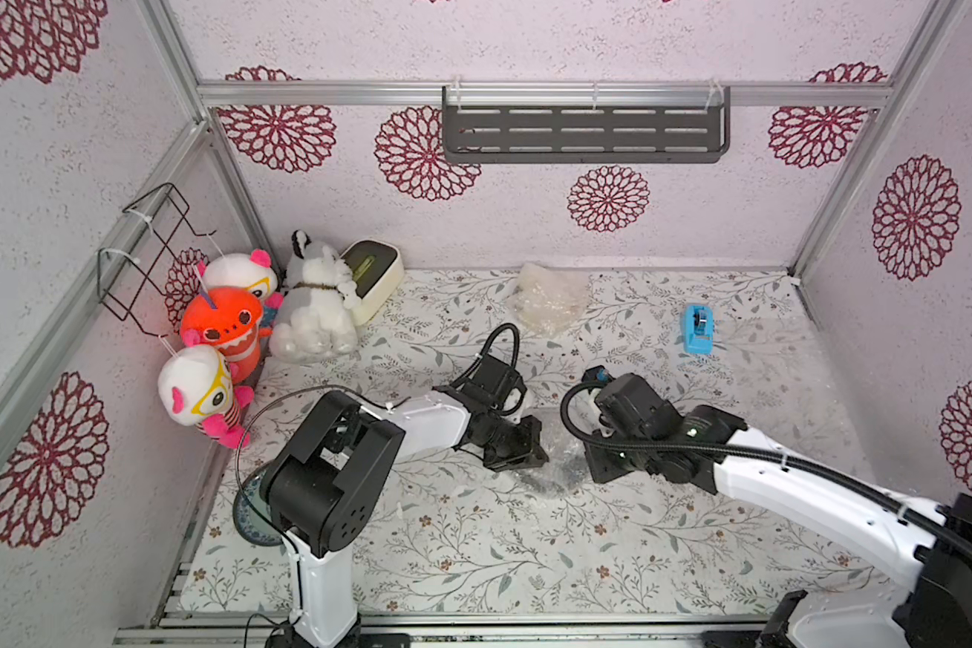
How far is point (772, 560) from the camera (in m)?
0.85
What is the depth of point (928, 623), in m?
0.44
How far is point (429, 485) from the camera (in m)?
0.93
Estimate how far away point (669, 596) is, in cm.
81.7
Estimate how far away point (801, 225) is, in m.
1.20
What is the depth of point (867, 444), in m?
0.99
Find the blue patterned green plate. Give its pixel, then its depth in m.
(256, 516), 0.508 m
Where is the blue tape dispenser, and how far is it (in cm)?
(699, 321), 109.8 cm
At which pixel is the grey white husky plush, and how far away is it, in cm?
(320, 292), 102.5 cm
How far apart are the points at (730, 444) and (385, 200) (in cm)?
85.3
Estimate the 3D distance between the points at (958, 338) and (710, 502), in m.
0.46
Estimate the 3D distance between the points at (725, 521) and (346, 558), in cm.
60.2
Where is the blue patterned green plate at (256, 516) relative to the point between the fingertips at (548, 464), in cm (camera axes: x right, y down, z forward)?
-29.4, -5.8, -42.1
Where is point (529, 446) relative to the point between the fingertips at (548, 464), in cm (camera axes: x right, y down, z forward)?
-3.4, -5.0, -9.2
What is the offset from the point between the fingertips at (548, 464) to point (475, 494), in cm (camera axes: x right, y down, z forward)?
-12.2, 4.8, -1.1
